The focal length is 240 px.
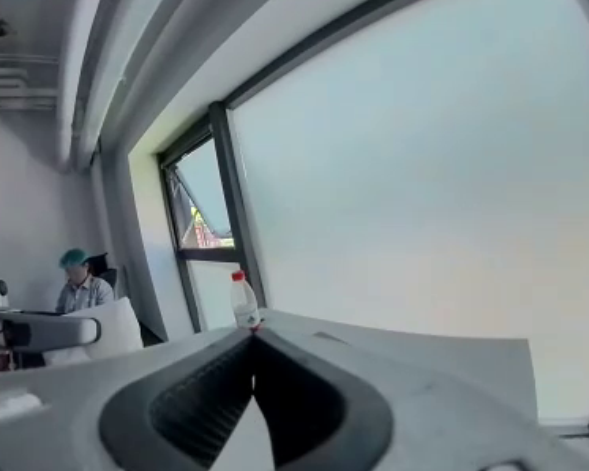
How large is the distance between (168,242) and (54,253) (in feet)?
4.624

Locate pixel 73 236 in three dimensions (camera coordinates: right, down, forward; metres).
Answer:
(-2.313, 0.071, 1.904)

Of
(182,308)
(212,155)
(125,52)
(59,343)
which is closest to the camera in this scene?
(59,343)

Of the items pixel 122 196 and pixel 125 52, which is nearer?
pixel 125 52

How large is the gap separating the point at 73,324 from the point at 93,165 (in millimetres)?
2525

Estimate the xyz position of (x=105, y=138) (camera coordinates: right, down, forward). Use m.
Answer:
(-1.708, -0.861, 1.647)

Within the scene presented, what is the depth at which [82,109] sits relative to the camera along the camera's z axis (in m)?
1.688

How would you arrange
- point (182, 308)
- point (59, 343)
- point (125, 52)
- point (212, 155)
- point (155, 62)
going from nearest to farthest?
point (59, 343)
point (125, 52)
point (155, 62)
point (212, 155)
point (182, 308)

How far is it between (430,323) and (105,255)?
2120 millimetres

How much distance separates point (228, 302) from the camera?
165.0cm

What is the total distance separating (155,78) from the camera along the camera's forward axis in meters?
1.052

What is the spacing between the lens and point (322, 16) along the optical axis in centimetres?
68.5

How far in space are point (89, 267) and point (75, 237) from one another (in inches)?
39.44

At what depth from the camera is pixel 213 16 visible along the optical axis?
0.690 meters

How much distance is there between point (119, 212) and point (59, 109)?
1297 millimetres

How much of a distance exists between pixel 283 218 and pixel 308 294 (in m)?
0.404

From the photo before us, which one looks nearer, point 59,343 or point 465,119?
point 59,343

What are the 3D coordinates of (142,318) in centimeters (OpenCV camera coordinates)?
(-158.9, 93.6, 221.7)

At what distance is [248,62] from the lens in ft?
2.881

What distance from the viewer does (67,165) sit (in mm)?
1667

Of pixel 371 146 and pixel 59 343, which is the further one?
pixel 371 146

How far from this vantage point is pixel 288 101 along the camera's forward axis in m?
1.030

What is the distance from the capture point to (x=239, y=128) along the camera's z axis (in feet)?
4.134
